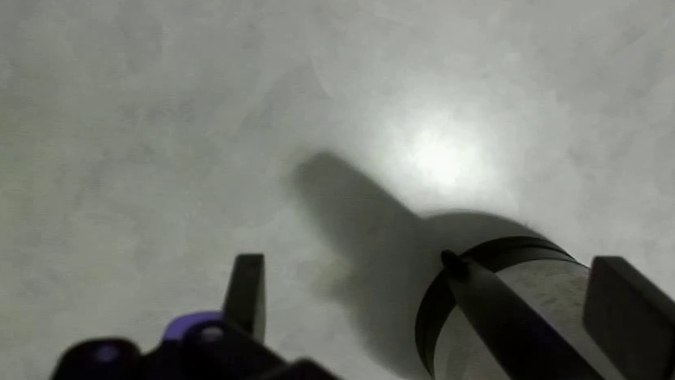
Q: What's the camera's distance to the spot at pixel column 575, row 365? Answer in millimetres. A rough figure will do. Digits only.
A: 297
Q: What's the camera's distance to the spot at pixel column 247, row 104? Answer in millimetres. A rough figure will do. Digits only.
A: 434
Q: What's the camera's distance to the spot at pixel column 473, row 143? Answer in millimetres. A rough figure will do. Digits only.
A: 476
